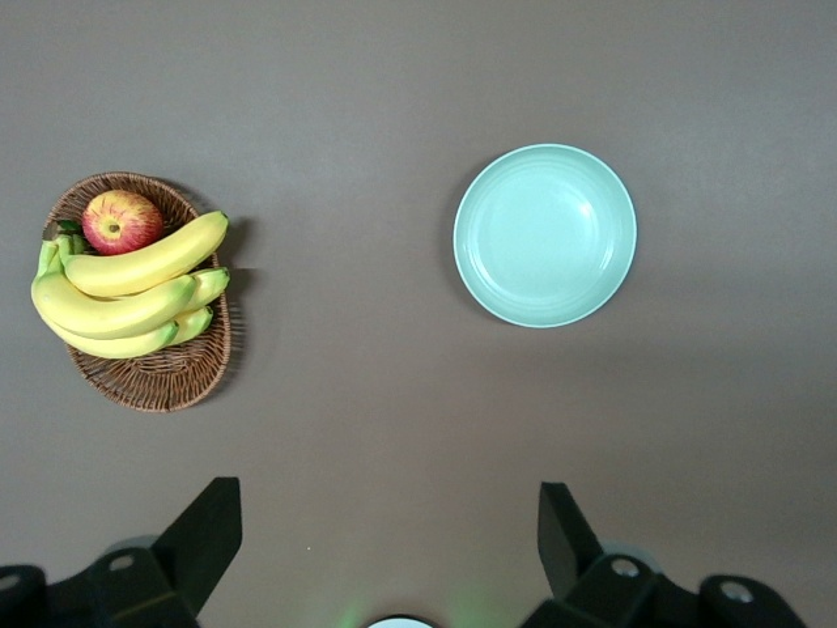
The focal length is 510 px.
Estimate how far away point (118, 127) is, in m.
0.570
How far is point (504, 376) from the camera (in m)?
0.611
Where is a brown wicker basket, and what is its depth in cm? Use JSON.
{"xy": [166, 380], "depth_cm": 61.9}
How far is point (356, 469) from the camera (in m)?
0.646
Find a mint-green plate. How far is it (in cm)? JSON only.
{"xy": [544, 228], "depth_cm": 56.8}
